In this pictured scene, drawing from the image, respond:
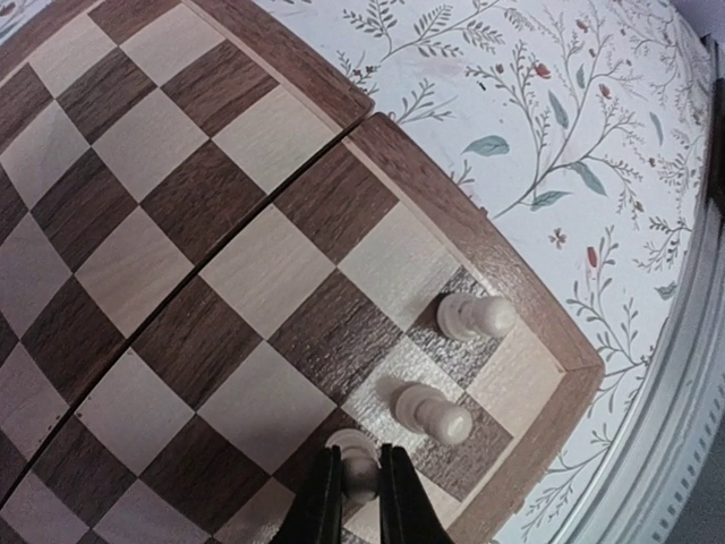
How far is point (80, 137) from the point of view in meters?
0.102

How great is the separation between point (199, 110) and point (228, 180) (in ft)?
0.091

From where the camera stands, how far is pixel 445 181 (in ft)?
0.424

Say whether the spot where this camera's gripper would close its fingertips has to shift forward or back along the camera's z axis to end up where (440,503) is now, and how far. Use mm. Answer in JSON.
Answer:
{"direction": "forward", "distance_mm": 21}

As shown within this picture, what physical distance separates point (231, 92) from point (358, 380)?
0.335 ft

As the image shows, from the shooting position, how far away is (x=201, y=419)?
3.97 inches

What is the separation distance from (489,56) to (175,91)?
0.156m

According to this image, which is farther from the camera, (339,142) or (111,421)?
(339,142)

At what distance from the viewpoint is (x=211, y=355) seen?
104 millimetres

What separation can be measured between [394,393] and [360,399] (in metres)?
0.011

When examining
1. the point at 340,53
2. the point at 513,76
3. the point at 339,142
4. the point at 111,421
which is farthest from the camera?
the point at 513,76

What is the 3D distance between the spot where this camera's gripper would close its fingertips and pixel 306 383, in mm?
29

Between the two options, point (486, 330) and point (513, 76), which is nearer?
point (486, 330)

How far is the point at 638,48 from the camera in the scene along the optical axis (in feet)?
0.732

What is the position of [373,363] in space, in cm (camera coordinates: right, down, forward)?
(0.4, 2.9, 11.5)

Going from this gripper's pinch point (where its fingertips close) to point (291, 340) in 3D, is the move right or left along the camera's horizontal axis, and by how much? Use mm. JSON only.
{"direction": "left", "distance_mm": 20}

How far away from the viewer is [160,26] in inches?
4.44

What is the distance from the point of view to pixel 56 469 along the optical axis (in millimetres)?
86

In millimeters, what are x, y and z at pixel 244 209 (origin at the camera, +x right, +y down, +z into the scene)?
(-35, -17, 112)

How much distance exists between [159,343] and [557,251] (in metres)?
0.170

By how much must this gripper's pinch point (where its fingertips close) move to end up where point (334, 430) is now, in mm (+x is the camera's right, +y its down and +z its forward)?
(-8, -2, 16)

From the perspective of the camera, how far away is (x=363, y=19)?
0.529 ft

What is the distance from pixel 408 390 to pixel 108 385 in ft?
0.304

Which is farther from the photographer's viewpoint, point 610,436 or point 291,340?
point 610,436

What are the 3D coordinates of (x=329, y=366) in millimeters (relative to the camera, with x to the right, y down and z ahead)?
(-9, 30, 112)

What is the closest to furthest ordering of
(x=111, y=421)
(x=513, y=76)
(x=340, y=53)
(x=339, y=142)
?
(x=111, y=421) → (x=339, y=142) → (x=340, y=53) → (x=513, y=76)

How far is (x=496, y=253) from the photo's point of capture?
131mm
